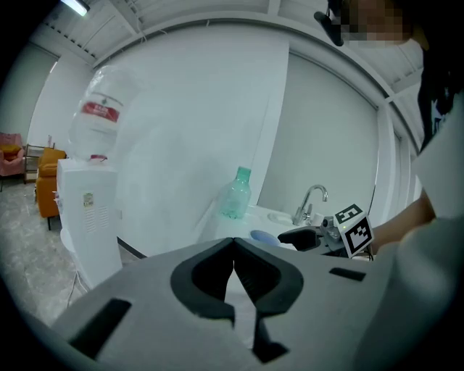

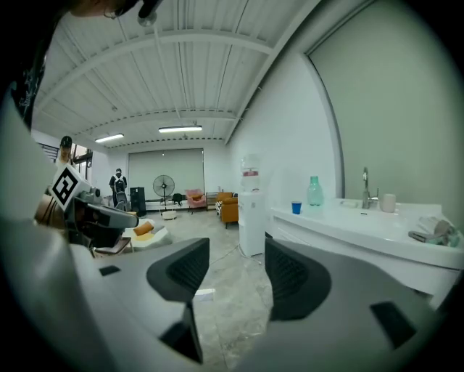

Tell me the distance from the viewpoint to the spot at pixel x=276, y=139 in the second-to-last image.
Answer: The depth is 73 cm.
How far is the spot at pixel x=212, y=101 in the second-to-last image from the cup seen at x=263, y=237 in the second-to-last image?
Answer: Around 80 cm, point to point.
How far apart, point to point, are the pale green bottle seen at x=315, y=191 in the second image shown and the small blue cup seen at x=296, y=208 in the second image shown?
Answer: Looks like 31 cm.
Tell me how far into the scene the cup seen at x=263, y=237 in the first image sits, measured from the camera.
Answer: The camera is 24 cm from the cup seen at x=263, y=237 in the first image.
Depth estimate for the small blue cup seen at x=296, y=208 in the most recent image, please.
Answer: About 63 cm from the camera.
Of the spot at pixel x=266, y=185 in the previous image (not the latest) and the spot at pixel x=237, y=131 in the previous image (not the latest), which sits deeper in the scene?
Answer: The spot at pixel x=266, y=185 in the previous image (not the latest) is deeper.
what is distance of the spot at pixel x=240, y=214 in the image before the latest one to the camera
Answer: About 50 cm from the camera.
